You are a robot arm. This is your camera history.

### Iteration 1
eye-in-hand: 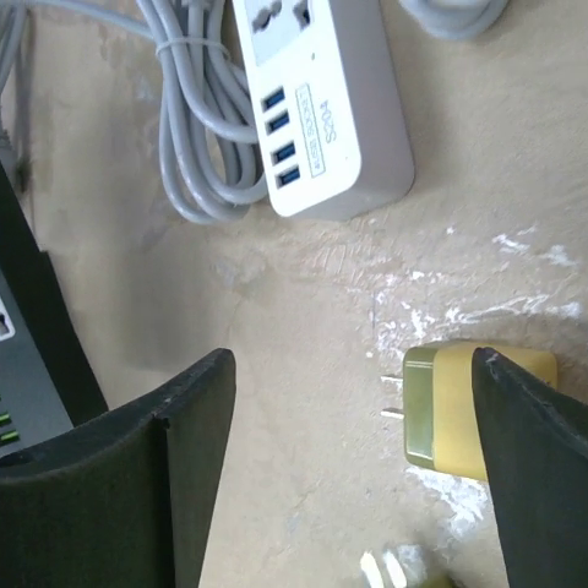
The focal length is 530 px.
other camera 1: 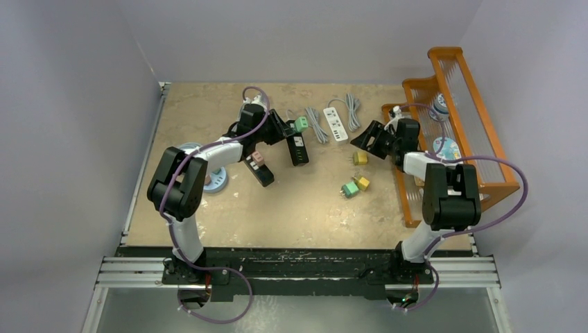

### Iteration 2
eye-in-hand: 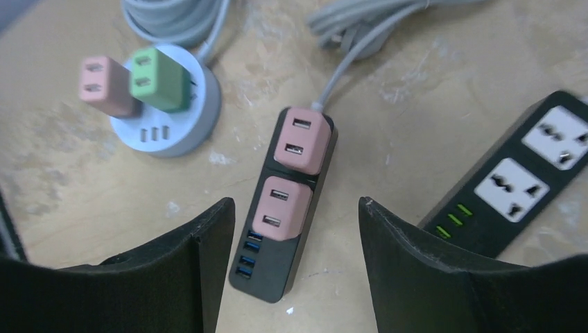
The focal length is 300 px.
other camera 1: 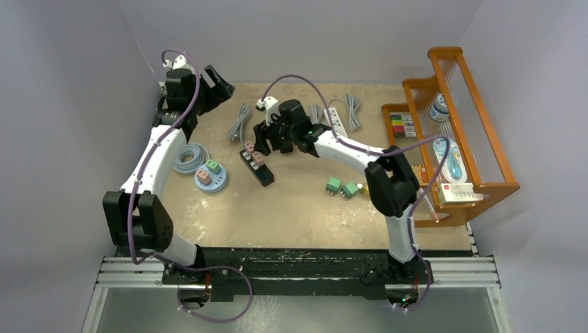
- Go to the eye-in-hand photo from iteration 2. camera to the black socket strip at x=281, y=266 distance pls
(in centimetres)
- 24.0 cm or so.
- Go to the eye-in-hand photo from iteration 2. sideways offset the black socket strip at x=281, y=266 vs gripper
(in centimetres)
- Maybe 1.3 cm to the left.
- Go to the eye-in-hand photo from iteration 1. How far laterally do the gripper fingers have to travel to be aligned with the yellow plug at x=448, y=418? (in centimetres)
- 3.0 cm to the right.
